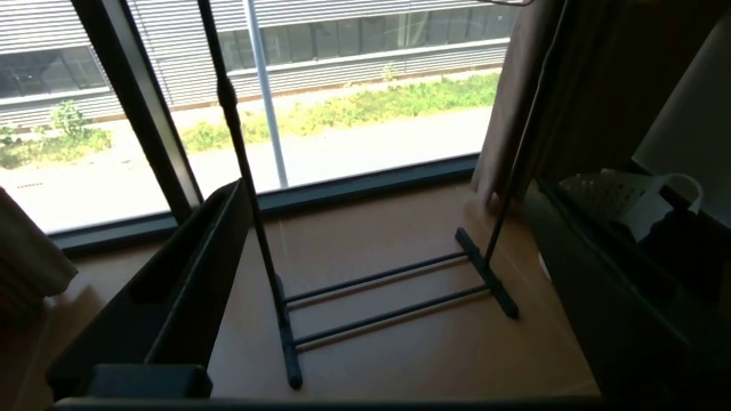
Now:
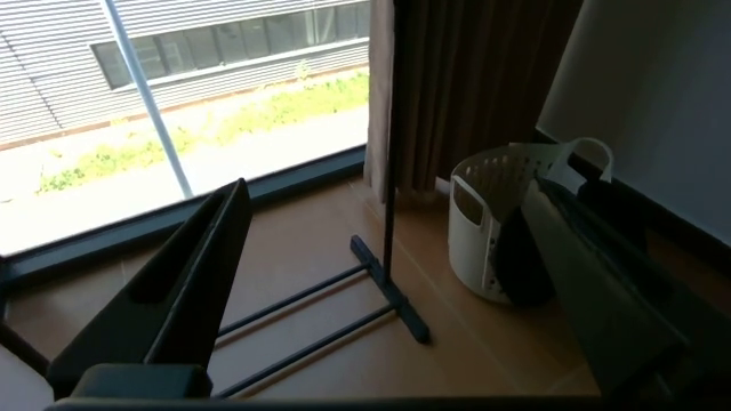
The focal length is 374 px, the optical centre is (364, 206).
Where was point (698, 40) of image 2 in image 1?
out of view
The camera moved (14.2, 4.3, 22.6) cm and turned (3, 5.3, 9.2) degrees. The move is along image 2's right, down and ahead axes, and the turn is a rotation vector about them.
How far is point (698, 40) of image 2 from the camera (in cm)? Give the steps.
Match in image 1: out of view, so can't triangulate
Depth by eye: about 107.3 cm
